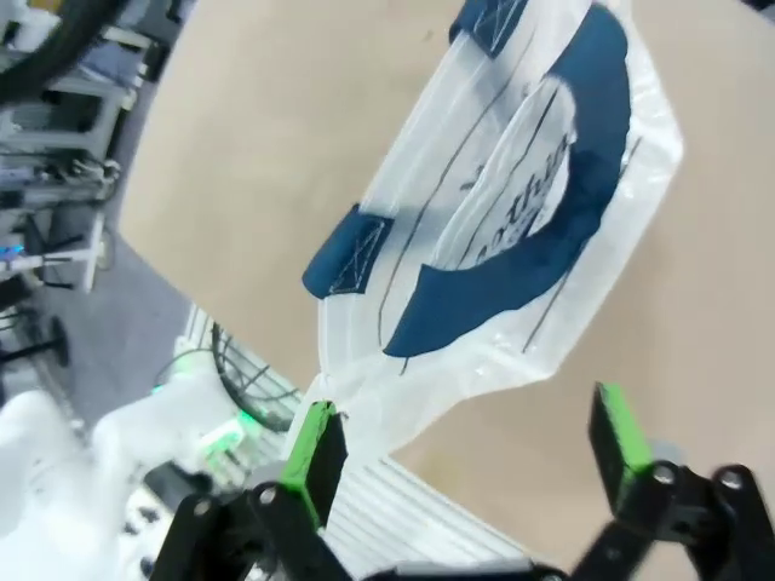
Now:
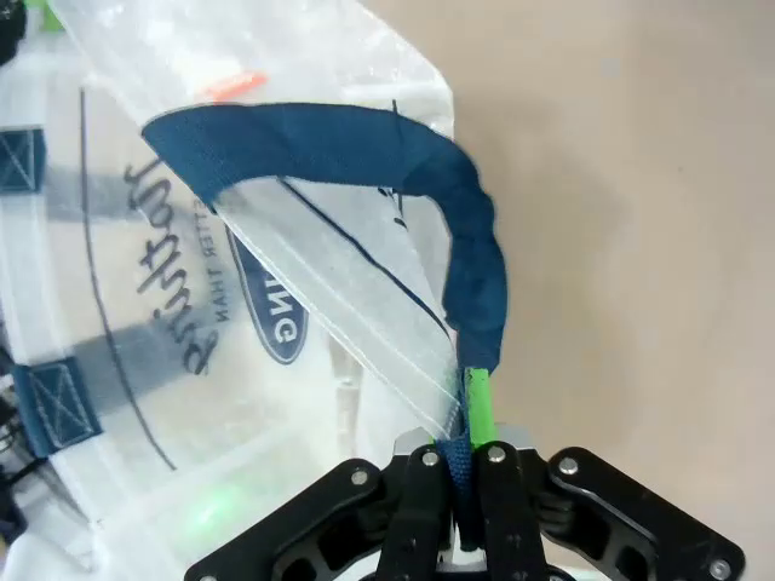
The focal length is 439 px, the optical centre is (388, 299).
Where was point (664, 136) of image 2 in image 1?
[750, 204]
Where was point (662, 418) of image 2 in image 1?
[684, 446]
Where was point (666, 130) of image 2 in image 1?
[753, 200]
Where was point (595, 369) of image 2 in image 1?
[643, 384]
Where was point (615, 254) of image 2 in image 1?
[687, 289]
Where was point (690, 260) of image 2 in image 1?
[744, 313]
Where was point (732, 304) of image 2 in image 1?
[766, 362]
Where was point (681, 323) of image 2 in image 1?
[722, 365]
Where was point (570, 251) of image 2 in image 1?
[653, 274]
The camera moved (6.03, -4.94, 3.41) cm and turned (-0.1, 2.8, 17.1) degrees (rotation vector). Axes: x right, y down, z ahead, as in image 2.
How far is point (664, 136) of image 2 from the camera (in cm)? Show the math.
Same point in image 1: (750, 204)
Lens distortion: too large to triangulate
Estimated depth ~ 26.3 cm
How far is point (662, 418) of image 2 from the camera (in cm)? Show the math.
Same point in image 1: (684, 446)
Lens distortion: too large to triangulate
Estimated depth ~ 32.0 cm
